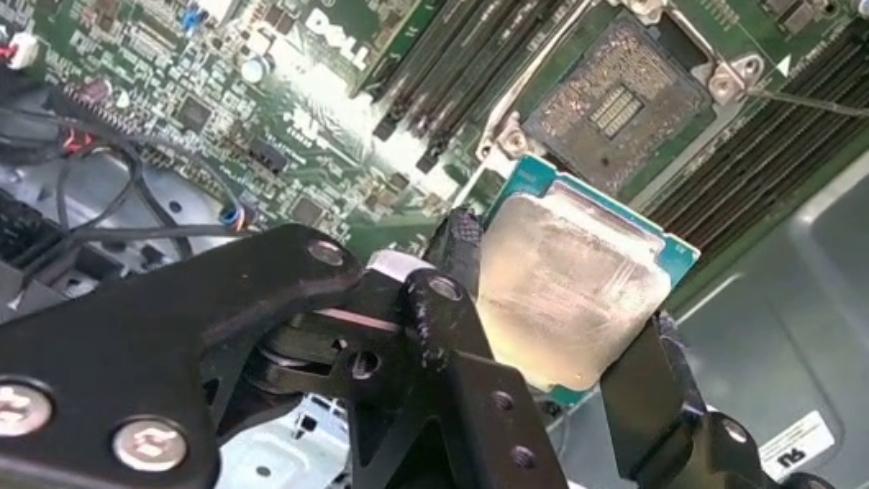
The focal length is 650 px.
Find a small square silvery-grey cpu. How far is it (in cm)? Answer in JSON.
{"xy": [573, 294], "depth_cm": 14.3}
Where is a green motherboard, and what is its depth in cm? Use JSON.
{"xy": [327, 69], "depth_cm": 25.5}
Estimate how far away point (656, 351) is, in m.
0.141
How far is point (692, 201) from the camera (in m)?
0.283
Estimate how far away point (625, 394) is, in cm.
14.5
